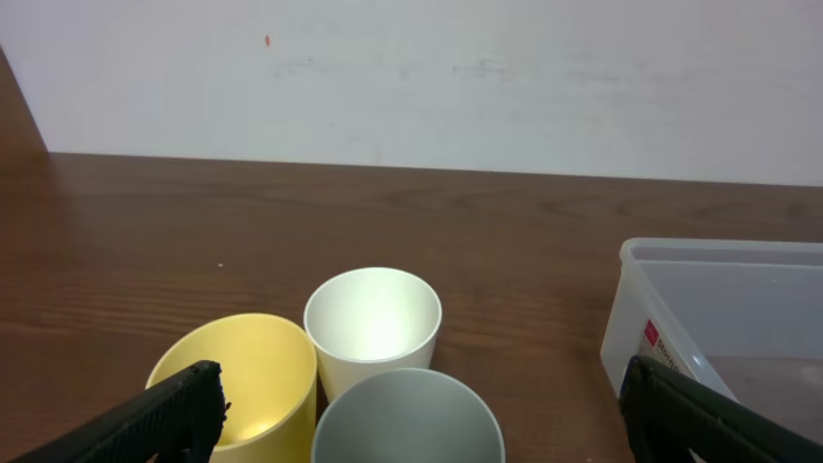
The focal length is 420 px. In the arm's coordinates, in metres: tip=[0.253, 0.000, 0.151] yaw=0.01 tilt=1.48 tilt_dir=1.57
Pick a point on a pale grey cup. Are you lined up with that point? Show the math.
Pale grey cup: pixel (409, 417)
Going straight down, the gripper lands: below the picture
Offset right in the picture ≈ 0.005 m
Offset up in the picture ≈ 0.065 m
Picture right, in the arm's axes = (cos(yaw), sin(yaw)) = (cos(0.01), sin(0.01)) = (1.000, 0.010)
Picture up, in the arm's axes = (-sin(yaw), cos(yaw)) = (-0.010, 1.000)
Move = offset right * picture right + offset up * picture up = 0.005 * (1.000, 0.010) + 0.065 * (-0.010, 1.000) = (0.004, 0.065) m
Target = tip + move = (0.253, 0.000) + (0.004, 0.065) = (0.257, 0.065) m
Distance to move = sqrt(0.004^2 + 0.065^2) = 0.065 m
Lined up (within 0.02 m)? 0.065 >= 0.02, so no
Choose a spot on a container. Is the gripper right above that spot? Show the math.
Container: pixel (718, 306)
Going straight down, the gripper lands: below the picture
Offset right in the picture ≈ 0.231 m
Offset up in the picture ≈ 0.168 m
Picture right, in the arm's axes = (cos(yaw), sin(yaw)) = (cos(0.01), sin(0.01)) = (1.000, 0.010)
Picture up, in the arm's axes = (-sin(yaw), cos(yaw)) = (-0.010, 1.000)
Move = offset right * picture right + offset up * picture up = 0.231 * (1.000, 0.010) + 0.168 * (-0.010, 1.000) = (0.229, 0.170) m
Target = tip + move = (0.253, 0.000) + (0.229, 0.170) = (0.482, 0.170) m
Distance to move = sqrt(0.229^2 + 0.170^2) = 0.285 m
Lined up (within 0.02 m)? 0.285 >= 0.02, so no
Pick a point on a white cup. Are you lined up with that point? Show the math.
White cup: pixel (373, 315)
Going straight down, the gripper lands: below the picture
Offset right in the picture ≈ -0.020 m
Offset up in the picture ≈ 0.142 m
Picture right, in the arm's axes = (cos(yaw), sin(yaw)) = (cos(0.01), sin(0.01)) = (1.000, 0.010)
Picture up, in the arm's axes = (-sin(yaw), cos(yaw)) = (-0.010, 1.000)
Move = offset right * picture right + offset up * picture up = -0.020 * (1.000, 0.010) + 0.142 * (-0.010, 1.000) = (-0.021, 0.142) m
Target = tip + move = (0.253, 0.000) + (-0.021, 0.142) = (0.232, 0.142) m
Distance to move = sqrt((-0.021)^2 + 0.142^2) = 0.144 m
Lined up (within 0.02 m)? 0.144 >= 0.02, so no
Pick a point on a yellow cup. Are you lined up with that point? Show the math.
Yellow cup: pixel (261, 347)
Going straight down, the gripper lands: below the picture
Offset right in the picture ≈ -0.078 m
Offset up in the picture ≈ 0.100 m
Picture right, in the arm's axes = (cos(yaw), sin(yaw)) = (cos(0.01), sin(0.01)) = (1.000, 0.010)
Picture up, in the arm's axes = (-sin(yaw), cos(yaw)) = (-0.010, 1.000)
Move = offset right * picture right + offset up * picture up = -0.078 * (1.000, 0.010) + 0.100 * (-0.010, 1.000) = (-0.079, 0.099) m
Target = tip + move = (0.253, 0.000) + (-0.079, 0.099) = (0.174, 0.099) m
Distance to move = sqrt((-0.079)^2 + 0.099^2) = 0.127 m
Lined up (within 0.02 m)? 0.127 >= 0.02, so no
